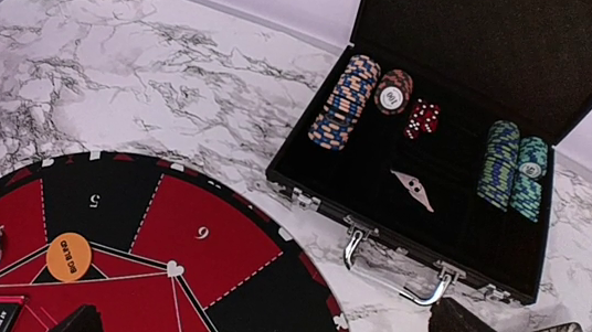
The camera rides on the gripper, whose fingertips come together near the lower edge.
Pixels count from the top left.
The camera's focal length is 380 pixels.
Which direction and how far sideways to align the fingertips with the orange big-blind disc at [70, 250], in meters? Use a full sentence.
The left-right offset of the orange big-blind disc at [70, 250] with respect to the end effector is 0.18 meters to the left.
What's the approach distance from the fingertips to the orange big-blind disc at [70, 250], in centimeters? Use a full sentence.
Measured along the approach axis, the fingertips are short of the orange big-blind disc at [70, 250] by 18 centimeters.
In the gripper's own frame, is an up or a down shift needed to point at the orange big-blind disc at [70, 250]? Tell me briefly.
It's down in the gripper's frame.
